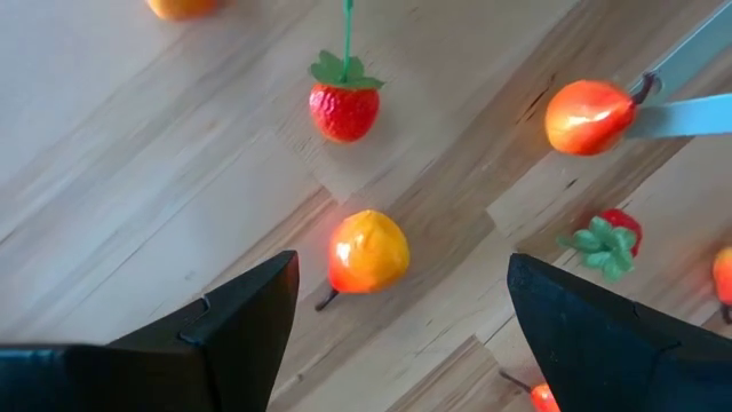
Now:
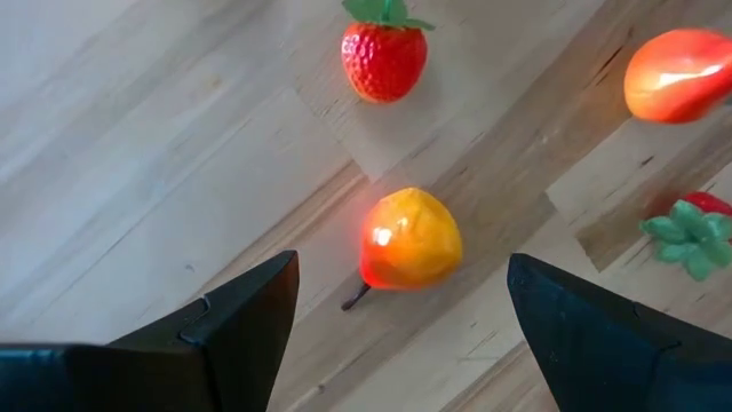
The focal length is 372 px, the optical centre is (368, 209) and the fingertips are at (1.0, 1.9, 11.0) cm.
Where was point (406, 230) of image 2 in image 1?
[360, 245]
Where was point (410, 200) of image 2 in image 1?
[365, 221]
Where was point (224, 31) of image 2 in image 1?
[219, 84]
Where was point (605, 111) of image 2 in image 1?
[534, 142]
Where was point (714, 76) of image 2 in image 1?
[604, 120]
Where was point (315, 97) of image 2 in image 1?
[292, 136]
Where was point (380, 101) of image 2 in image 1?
[342, 141]
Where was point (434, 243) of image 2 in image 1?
[383, 255]
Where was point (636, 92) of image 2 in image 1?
[553, 129]
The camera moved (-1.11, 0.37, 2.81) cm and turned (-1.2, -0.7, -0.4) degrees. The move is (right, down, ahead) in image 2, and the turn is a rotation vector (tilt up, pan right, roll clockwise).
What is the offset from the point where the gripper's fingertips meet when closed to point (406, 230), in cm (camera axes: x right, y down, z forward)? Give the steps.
In image 1: (360, 245)
Lens distortion: small
With the camera's turn undone = (360, 245) rotated by (1.2, 0.7, 0.4) degrees = (364, 237)
Disparity in x = 364 − 406 = -42 px
Pixels from centre = 364 − 368 = -4 px
Depth = (focal length × move right − pixels from centre × move ahead) ÷ disparity = (372 × (-1.11) − (-4) × 2.81) ÷ (-42) = (-412.92 − (-11.24)) ÷ (-42) = -401.68 ÷ (-42) = 9.6 cm
Right of the camera = (x − centre x) × depth ÷ focal length = (406 − 368) × 9.6 ÷ 372 = 1.0 cm
Down from the camera = (y − centre y) × depth ÷ focal length = (230 − 209) × 9.6 ÷ 372 = 0.5 cm
From the fingertips = (right, down, depth) − fingertips = (1.0, 0.5, 9.6) − (1.0, 1.9, 11.0) = (0.0, -1.4, -1.4) cm
If I closed now, would that point be between the fingertips? maybe
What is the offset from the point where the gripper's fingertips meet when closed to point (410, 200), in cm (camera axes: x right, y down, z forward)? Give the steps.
In image 1: (365, 221)
Lens distortion: small
With the camera's turn undone = (365, 221) rotated by (1.2, 0.7, 0.4) degrees = (369, 213)
Disparity in x = 369 − 410 = -41 px
Pixels from centre = 369 − 368 = 1 px
Depth = (focal length × move right − pixels from centre × move ahead) ÷ disparity = (372 × (-1.11) − 1 × 2.81) ÷ (-41) = (-412.92 − 2.81) ÷ (-41) = -415.73 ÷ (-41) = 10.1 cm
Right of the camera = (x − centre x) × depth ÷ focal length = (410 − 368) × 10.1 ÷ 372 = 1.1 cm
Down from the camera = (y − centre y) × depth ÷ focal length = (200 − 209) × 10.1 ÷ 372 = -0.2 cm
From the fingertips = (right, down, depth) − fingertips = (1.1, -0.2, 10.1) − (1.0, 1.9, 11.0) = (0.1, -2.1, -0.9) cm
If I closed now, would that point be between the fingertips? no
